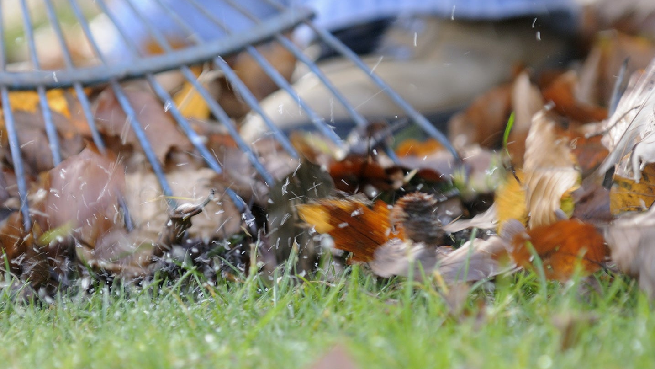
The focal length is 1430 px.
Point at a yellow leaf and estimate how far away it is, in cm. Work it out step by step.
Pixel: (511, 202)
Edge pixels: (510, 174), (511, 220)
Apparent size = sqrt((511 - 510)**2 + (220 - 174)**2) = 46 px
Real size ~ 2.9 cm
Depth = focal length * real size / apparent size = 1430 * 2.9 / 46 = 90.2 cm
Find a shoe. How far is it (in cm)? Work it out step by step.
Pixel: (418, 71)
Edge pixels: (244, 121), (567, 34)
Apparent size = sqrt((567 - 244)**2 + (121 - 34)**2) = 335 px
Real size ~ 29.3 cm
Depth = focal length * real size / apparent size = 1430 * 29.3 / 335 = 125.1 cm
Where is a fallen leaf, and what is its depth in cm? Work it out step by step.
Pixel: (548, 172)
Edge pixels: (546, 111), (549, 223)
Apparent size = sqrt((549 - 546)**2 + (223 - 111)**2) = 112 px
Real size ~ 7.2 cm
Depth = focal length * real size / apparent size = 1430 * 7.2 / 112 = 91.9 cm
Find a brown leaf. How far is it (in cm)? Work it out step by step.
Pixel: (438, 260)
Edge pixels: (370, 263), (495, 260)
Apparent size = sqrt((495 - 370)**2 + (263 - 260)**2) = 125 px
Real size ~ 7.6 cm
Depth = focal length * real size / apparent size = 1430 * 7.6 / 125 = 86.9 cm
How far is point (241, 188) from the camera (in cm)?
97.6
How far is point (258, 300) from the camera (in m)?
0.866
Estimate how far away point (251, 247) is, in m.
0.926
